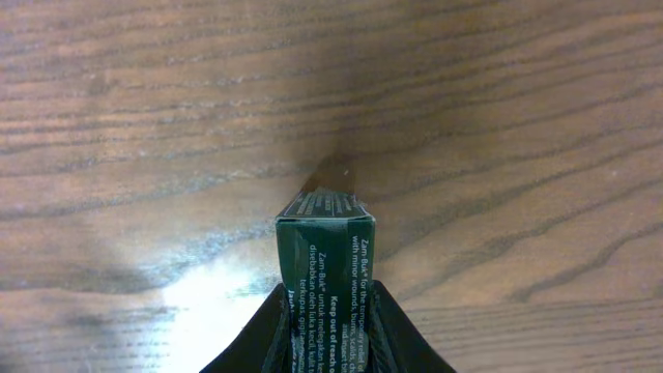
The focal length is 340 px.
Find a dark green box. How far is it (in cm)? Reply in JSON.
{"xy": [325, 224], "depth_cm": 7.5}
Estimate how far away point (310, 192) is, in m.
0.143
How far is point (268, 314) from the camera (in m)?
0.072
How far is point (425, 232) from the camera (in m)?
0.144
